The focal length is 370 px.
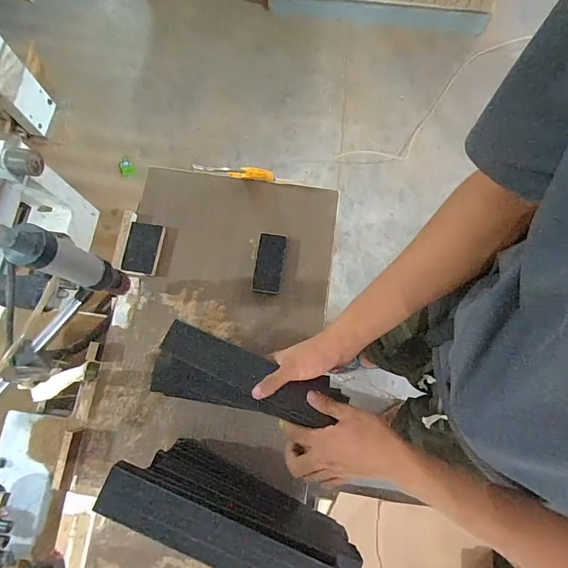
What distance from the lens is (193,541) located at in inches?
16.23

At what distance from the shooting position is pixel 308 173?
1736 mm

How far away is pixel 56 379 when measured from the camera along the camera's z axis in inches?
19.68

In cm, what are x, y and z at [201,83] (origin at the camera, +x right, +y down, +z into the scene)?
(-37.6, -91.1, 166.2)

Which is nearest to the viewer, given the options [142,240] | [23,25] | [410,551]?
[142,240]

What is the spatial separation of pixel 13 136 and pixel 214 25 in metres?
0.971

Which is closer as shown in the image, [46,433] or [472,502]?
[472,502]

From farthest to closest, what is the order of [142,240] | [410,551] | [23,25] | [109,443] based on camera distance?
[23,25] → [410,551] → [142,240] → [109,443]

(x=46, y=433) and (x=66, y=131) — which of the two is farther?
(x=66, y=131)

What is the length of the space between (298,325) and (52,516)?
544 mm

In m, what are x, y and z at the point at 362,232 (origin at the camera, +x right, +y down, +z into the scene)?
(0.340, -0.223, 1.584)

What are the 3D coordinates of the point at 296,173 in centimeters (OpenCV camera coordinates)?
(6.0, -52.7, 174.0)

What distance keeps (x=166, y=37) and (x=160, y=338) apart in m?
1.589

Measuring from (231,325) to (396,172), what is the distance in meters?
1.296

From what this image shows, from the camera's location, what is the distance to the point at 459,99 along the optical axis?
6.039 feet

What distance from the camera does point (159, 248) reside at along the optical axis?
673 millimetres

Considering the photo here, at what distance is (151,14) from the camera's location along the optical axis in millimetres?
1641

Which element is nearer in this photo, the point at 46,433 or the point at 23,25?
the point at 46,433

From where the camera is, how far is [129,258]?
0.664 metres

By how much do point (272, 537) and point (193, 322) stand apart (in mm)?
352

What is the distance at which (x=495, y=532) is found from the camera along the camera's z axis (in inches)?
14.73

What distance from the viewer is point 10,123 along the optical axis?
145.4cm

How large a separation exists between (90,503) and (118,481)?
0.244m
